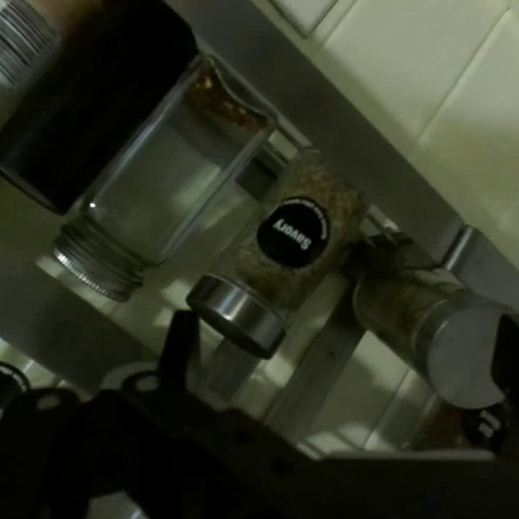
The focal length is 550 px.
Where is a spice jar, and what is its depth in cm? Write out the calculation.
Position in the image: (271, 268)
Endpoints: (248, 226), (320, 282)
Size in the image = sqrt((320 - 248)^2 + (282 - 226)^2) = 91 px
True size: about 4.0 cm
Depth = focal length * true size / size in the image = 550 * 4.0 / 91 = 24.2 cm
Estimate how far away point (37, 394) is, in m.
0.11
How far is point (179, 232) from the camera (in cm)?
23.8
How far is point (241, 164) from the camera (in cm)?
23.7
